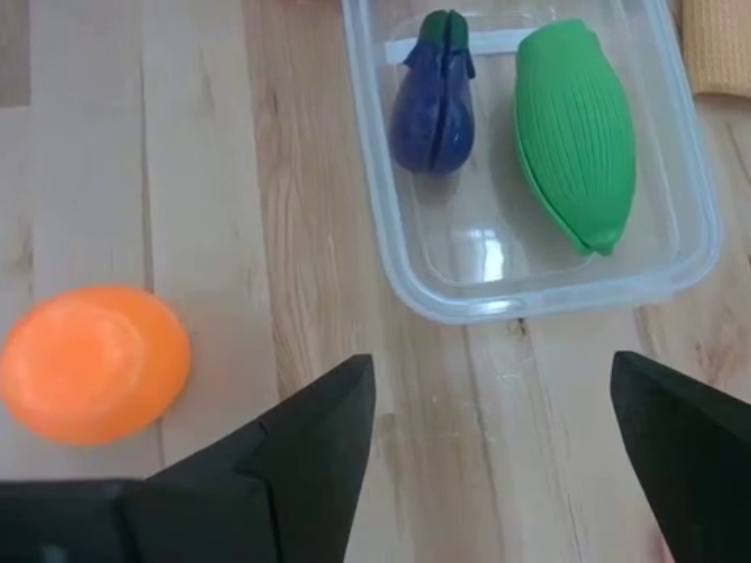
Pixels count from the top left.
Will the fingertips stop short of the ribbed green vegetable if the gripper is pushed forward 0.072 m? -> Yes
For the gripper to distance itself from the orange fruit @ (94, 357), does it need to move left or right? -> Right
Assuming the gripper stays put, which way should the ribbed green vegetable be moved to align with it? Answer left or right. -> Left
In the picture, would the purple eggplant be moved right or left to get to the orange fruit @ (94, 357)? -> Left
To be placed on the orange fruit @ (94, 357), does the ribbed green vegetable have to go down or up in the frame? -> Down
